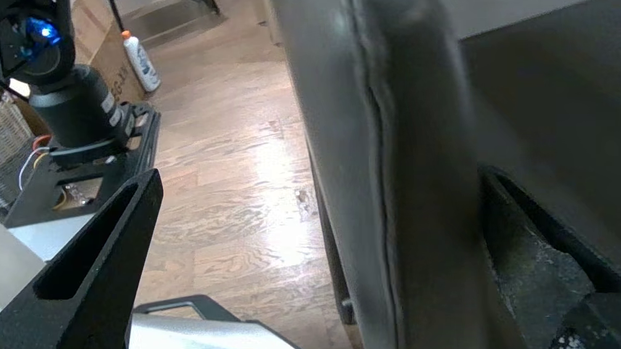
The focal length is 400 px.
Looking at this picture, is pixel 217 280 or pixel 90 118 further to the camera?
pixel 217 280

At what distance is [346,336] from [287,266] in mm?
227

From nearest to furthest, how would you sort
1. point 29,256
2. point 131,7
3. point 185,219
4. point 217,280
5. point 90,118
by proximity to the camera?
point 29,256 → point 90,118 → point 217,280 → point 185,219 → point 131,7

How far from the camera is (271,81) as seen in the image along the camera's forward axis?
1625 mm

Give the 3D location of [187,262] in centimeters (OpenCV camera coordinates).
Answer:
(-32.7, 23.5, 102.9)

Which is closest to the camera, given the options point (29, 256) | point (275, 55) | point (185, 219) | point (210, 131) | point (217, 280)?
point (29, 256)

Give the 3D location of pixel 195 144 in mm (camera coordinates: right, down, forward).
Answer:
(-417, -108, 1415)

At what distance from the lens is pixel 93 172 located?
1.511ft

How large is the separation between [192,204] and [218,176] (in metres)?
0.129

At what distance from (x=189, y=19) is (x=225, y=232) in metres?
1.685

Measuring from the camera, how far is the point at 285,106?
1.475 metres

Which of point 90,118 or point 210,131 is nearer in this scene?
point 90,118

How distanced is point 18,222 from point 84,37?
1.166 meters

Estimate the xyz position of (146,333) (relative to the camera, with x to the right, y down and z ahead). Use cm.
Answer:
(-27.2, 26.3, 62.9)

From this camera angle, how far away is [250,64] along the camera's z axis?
1.764 m

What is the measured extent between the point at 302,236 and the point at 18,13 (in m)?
0.769

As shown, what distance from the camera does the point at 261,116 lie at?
146.4 cm

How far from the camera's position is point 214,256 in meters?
1.031

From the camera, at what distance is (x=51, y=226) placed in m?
0.389

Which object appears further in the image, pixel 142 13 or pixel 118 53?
pixel 142 13

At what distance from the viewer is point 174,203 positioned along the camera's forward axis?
1.210m

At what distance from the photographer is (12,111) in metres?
1.101

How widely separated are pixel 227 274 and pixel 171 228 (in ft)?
0.885
